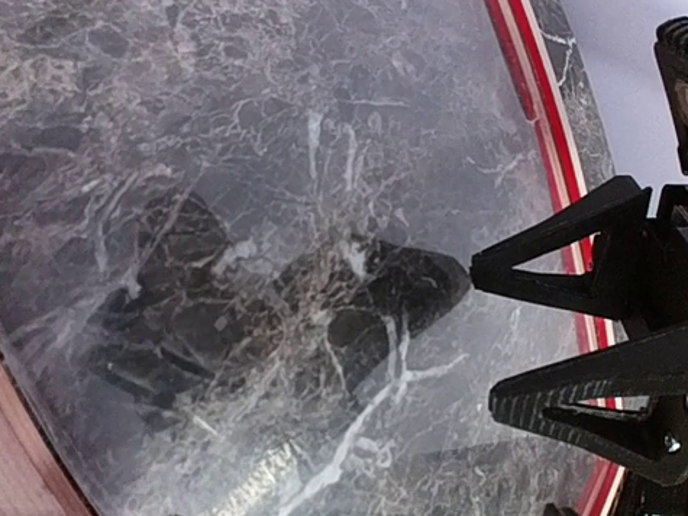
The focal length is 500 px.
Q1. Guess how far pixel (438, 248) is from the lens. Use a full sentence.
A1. From where the picture was taken, pixel (438, 248) is about 20.0cm away.

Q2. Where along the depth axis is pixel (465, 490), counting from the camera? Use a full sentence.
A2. In camera coordinates, pixel (465, 490) has a depth of 20.1cm.

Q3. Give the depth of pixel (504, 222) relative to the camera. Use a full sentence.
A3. Looking through the camera, pixel (504, 222) is about 24.6cm away.

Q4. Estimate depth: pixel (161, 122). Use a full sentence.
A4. Looking through the camera, pixel (161, 122) is about 11.9cm away.

